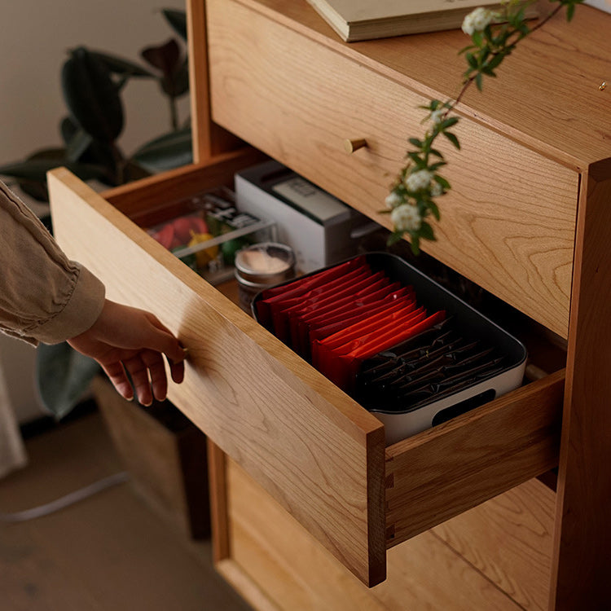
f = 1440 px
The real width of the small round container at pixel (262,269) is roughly 0.07 m.
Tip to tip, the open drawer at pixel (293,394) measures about 0.51 m.
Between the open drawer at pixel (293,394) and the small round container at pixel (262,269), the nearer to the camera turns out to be the open drawer.
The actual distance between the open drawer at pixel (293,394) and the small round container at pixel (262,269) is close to 0.31 m.
